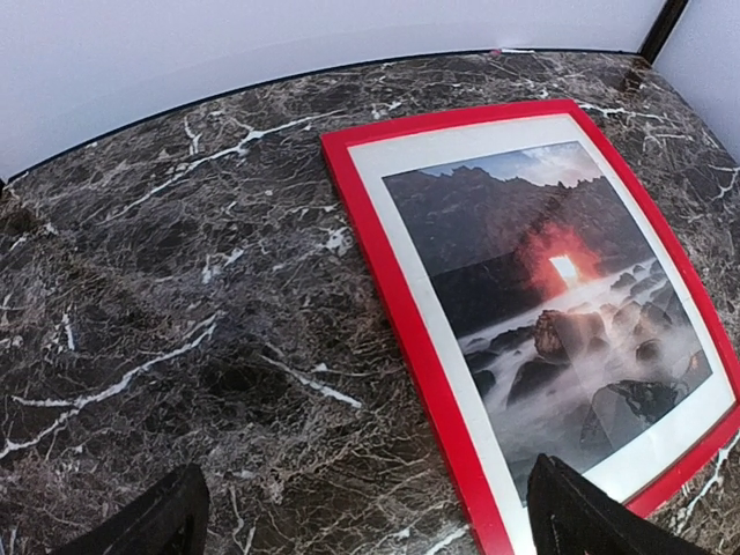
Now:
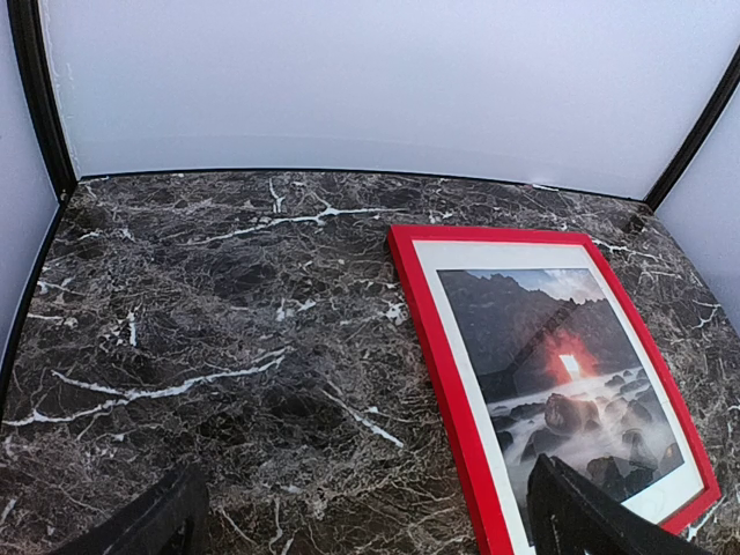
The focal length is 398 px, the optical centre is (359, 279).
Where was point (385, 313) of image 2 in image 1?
[325, 245]
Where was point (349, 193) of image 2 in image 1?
[274, 108]
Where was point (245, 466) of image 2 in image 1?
[194, 457]
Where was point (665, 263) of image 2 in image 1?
[672, 123]
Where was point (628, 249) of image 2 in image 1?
[626, 110]
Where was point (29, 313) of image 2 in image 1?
out of view
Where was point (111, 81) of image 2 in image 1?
out of view
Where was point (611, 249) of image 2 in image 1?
[604, 113]
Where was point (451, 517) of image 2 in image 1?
[427, 482]
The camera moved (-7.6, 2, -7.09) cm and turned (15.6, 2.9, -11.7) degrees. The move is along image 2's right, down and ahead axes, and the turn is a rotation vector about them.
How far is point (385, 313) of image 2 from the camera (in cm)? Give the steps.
Same point in image 1: (325, 245)
Lens distortion: small
With the camera's turn undone = (325, 245) rotated by (-15.6, -2.9, 11.7) degrees = (301, 345)
Disparity in x = 301 - 385 = -84 px
Pixels from centre = 301 - 359 = -58 px
Depth = (focal length × move right - pixels from centre × move ahead) / disparity = (398 × (-7.6) - (-58) × (-7.09)) / (-84) = (-3024.8 - 411.22) / (-84) = -3436.02 / (-84) = 40.9 cm
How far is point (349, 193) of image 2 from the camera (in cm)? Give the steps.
Same point in image 1: (274, 108)
Lens distortion: too large to triangulate
Estimated depth ≈ 52.4 cm
